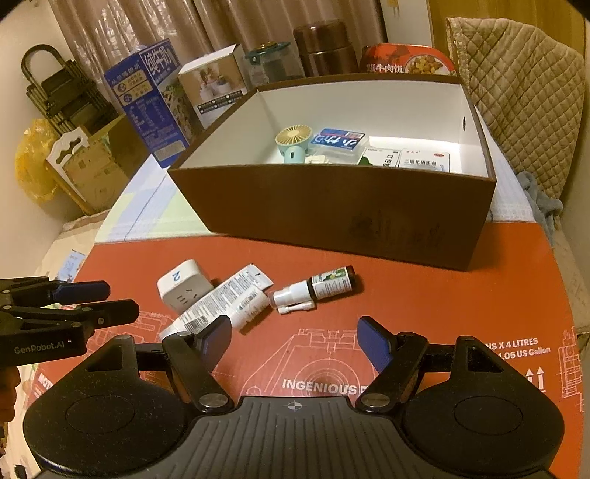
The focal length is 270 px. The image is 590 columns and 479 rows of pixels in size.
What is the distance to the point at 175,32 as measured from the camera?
41.04 inches

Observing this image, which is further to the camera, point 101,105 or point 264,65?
point 101,105

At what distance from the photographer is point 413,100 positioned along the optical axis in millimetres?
332

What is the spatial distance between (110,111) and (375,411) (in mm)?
2227

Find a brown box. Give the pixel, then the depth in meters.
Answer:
(332, 214), 0.254 meters

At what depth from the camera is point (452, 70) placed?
35.7 cm

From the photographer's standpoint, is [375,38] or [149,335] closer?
[149,335]

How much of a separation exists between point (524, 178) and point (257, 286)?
2.278 feet

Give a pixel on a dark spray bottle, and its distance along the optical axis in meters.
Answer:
(317, 289), 0.261 meters

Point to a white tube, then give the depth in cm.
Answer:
[221,306], 29.4 cm

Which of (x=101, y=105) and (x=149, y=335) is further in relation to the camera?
(x=101, y=105)

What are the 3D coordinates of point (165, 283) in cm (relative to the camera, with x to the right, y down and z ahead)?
(-14.6, 3.2, 28.6)

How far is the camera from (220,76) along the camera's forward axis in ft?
1.556

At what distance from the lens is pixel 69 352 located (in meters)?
0.115

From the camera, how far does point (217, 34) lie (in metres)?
1.012

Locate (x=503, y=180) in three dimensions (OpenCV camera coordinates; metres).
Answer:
(0.290, -0.104, 0.293)

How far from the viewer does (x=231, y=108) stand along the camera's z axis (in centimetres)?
37.4

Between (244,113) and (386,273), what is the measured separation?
1.085 feet

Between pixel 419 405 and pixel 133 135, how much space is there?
1.438 metres

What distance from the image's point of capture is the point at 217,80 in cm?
48.3

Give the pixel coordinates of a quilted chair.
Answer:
[516,92]
